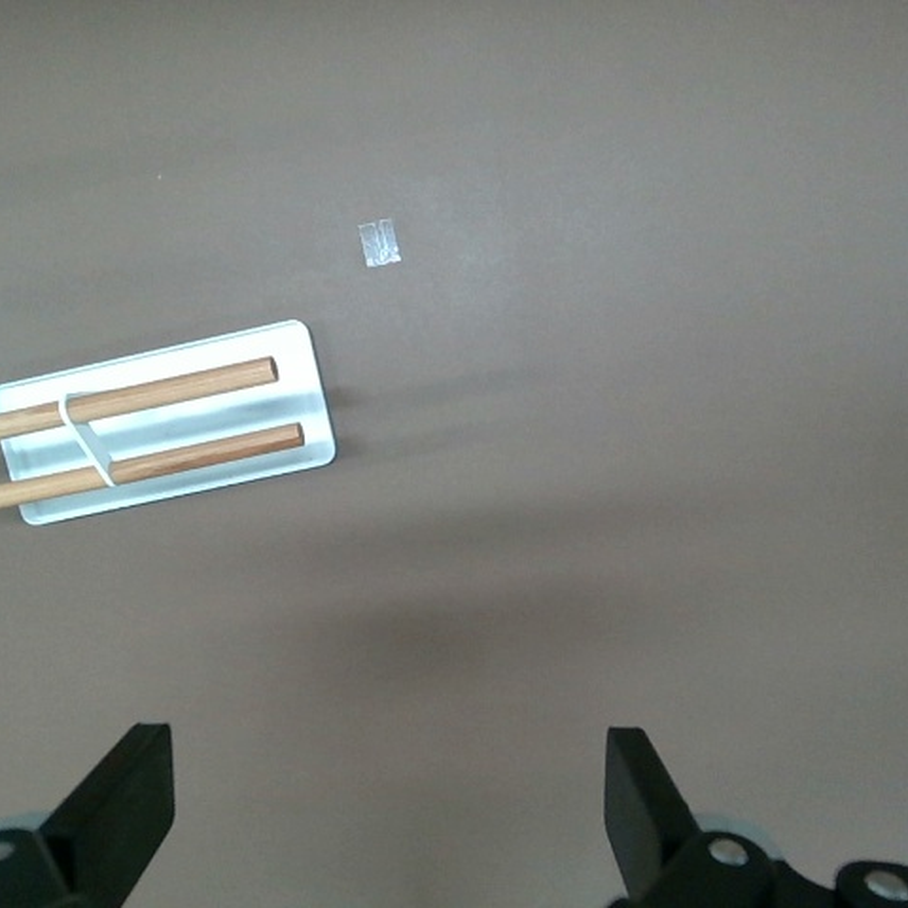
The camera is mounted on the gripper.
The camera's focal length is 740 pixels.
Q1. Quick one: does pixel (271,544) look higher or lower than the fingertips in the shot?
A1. Higher

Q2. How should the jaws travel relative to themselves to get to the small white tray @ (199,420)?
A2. Left: 6.5 inches / up: 2.4 inches / forward: 14.7 inches

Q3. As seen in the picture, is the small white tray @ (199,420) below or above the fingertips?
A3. Above

